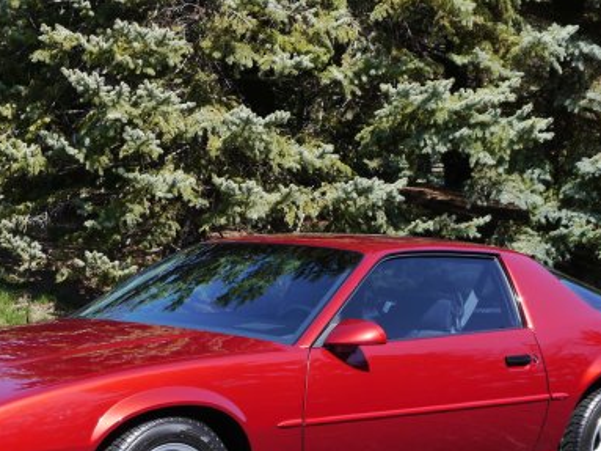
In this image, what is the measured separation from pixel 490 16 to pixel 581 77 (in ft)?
5.21

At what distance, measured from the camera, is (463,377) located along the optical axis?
22.2ft

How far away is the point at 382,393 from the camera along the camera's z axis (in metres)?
6.42

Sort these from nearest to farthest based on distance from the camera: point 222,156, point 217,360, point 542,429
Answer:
point 217,360 → point 542,429 → point 222,156

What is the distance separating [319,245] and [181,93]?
7.88 metres

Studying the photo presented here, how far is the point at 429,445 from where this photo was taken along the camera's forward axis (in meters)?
6.62

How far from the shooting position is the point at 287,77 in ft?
50.4

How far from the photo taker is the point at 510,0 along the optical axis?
15.2m

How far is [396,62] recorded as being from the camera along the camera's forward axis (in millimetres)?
15087

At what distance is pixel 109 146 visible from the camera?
14.2 meters

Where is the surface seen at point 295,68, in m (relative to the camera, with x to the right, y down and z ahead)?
(-0.05, -1.58, 14.42)

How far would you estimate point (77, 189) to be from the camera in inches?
592

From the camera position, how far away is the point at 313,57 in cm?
1463

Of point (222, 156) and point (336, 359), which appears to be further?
point (222, 156)

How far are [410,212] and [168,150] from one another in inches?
106

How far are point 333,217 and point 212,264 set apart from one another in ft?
25.2

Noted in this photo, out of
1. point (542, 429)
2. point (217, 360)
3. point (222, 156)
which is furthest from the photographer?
point (222, 156)

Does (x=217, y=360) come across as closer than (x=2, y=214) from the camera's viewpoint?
Yes

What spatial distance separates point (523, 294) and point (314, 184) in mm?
8136

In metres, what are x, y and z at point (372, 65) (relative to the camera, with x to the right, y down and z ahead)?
(0.75, -1.67, 15.00)

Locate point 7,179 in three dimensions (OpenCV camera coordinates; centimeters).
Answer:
(-314, -49, 1514)

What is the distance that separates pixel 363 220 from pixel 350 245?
25.5 feet
